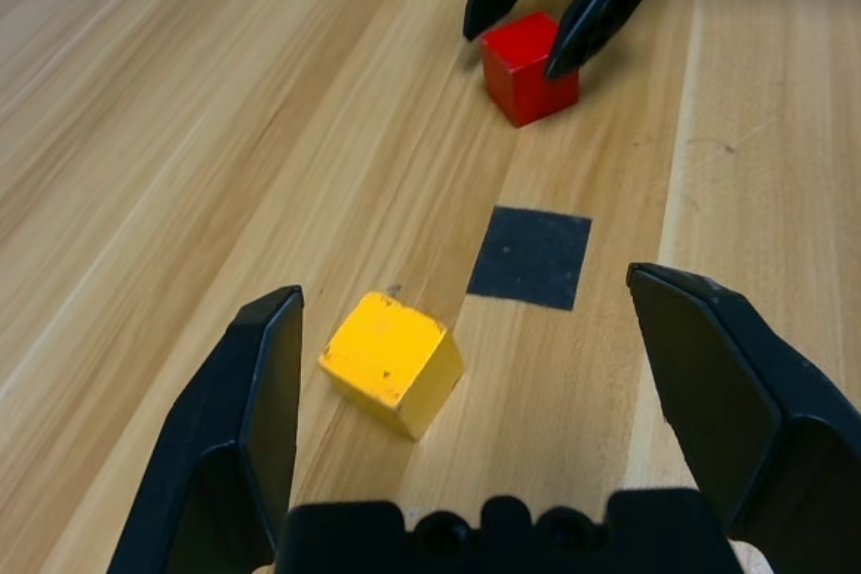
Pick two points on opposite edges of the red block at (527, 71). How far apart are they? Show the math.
Physical span ≈ 5.4 cm
Opposite edges: (508, 24), (546, 114)
Apparent span = sqrt((546 - 508)^2 + (114 - 24)^2) = 98 px
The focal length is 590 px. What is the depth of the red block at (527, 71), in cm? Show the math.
Depth = focal length * physical span / apparent span = 590 * 5.4 / 98 = 32.5 cm
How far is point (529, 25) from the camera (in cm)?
31.9
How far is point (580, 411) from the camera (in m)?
0.226
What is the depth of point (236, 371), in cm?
9.0
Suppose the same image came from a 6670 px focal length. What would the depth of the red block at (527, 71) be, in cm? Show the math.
Depth = focal length * physical span / apparent span = 6670 * 5.4 / 98 = 367.5 cm
